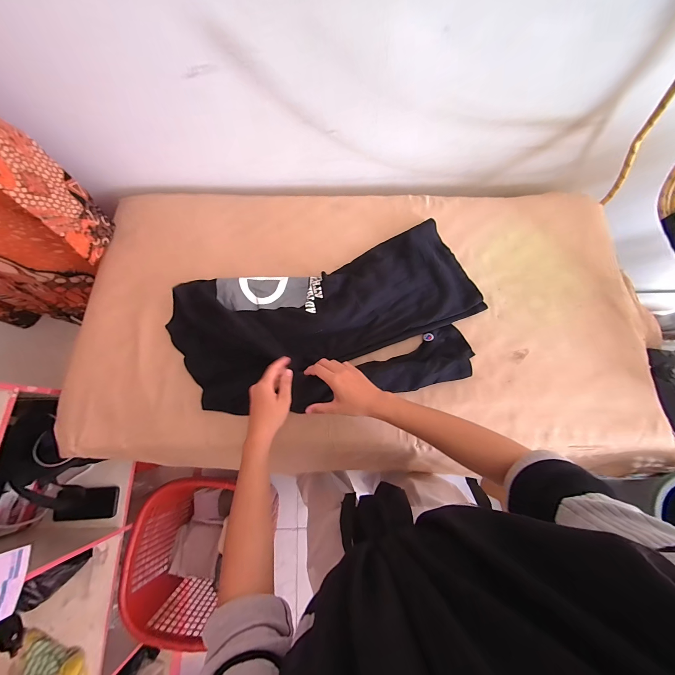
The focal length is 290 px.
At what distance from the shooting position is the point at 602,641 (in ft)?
0.487

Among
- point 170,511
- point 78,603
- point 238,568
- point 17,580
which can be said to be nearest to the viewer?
point 238,568

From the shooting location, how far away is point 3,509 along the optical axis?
72.8 centimetres

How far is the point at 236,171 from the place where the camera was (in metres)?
0.690

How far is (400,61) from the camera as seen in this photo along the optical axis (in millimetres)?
502

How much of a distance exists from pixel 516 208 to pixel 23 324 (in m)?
1.440

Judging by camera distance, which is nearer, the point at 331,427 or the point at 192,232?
the point at 331,427

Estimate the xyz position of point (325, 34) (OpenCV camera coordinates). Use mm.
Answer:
(-19, -490, 474)

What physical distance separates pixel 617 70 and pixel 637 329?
49.8 centimetres

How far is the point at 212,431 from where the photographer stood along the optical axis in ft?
1.945

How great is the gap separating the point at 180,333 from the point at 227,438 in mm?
235

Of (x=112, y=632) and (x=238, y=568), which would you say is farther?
(x=112, y=632)

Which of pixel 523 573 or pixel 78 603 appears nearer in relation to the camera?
pixel 523 573

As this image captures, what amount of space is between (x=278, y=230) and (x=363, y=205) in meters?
0.216

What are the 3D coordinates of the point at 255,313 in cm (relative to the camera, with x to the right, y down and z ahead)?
(-16.9, -4.9, 60.3)

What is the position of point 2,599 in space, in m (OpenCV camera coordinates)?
(-0.572, 0.446, 0.500)

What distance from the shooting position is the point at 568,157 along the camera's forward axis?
71.0cm

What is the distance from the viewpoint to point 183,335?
1.951 ft

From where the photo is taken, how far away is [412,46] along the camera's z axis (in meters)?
0.484

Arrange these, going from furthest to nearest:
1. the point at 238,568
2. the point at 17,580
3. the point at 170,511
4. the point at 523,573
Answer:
1. the point at 170,511
2. the point at 17,580
3. the point at 238,568
4. the point at 523,573

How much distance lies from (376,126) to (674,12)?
0.478 metres

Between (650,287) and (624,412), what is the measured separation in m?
1.289

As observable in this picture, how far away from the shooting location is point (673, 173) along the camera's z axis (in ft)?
1.833
